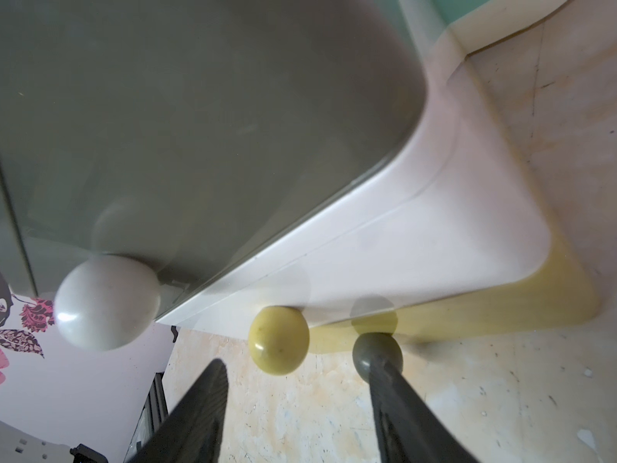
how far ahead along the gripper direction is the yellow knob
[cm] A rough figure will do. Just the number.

2

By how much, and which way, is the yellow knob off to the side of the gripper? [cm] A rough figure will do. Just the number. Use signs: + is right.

-1

